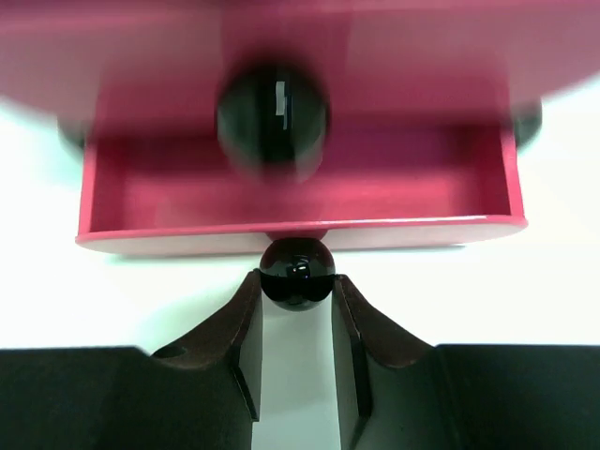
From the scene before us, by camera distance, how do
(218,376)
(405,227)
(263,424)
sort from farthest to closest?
(263,424) → (405,227) → (218,376)

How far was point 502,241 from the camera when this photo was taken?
0.177 meters

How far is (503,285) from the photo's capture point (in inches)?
6.78

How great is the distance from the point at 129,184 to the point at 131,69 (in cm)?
9.1

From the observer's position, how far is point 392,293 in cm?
17.4

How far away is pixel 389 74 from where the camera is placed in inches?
4.00

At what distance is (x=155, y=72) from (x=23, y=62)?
0.032 metres

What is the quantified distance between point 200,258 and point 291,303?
6.8cm

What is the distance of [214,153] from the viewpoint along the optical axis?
0.599ft

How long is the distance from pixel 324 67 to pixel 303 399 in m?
0.137

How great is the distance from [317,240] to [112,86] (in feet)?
0.280

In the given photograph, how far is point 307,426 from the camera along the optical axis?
0.162m

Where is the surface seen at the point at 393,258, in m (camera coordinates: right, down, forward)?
(0.042, 0.014, 0.178)

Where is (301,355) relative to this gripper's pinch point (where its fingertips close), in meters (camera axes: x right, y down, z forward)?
(0.000, 0.036, 0.020)

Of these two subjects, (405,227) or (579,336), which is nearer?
(405,227)

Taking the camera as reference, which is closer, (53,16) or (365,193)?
(53,16)

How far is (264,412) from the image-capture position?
16.5 cm

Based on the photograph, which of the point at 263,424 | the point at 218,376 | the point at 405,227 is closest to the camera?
the point at 218,376

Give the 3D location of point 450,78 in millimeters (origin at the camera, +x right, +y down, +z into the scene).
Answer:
(41, -43, 104)

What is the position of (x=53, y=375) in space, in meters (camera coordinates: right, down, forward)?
(-0.023, 0.013, 0.033)

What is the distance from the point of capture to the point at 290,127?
9.5cm

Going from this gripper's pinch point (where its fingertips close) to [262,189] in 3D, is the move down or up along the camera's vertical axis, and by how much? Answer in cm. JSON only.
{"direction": "up", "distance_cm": 4.1}

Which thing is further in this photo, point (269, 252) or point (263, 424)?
point (263, 424)

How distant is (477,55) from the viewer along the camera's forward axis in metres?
0.094

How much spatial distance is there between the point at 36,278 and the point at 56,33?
149 millimetres

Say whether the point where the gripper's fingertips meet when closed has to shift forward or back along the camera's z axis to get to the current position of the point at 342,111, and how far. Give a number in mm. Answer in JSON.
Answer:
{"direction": "back", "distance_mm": 29}

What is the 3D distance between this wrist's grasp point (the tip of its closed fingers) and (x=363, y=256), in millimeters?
43
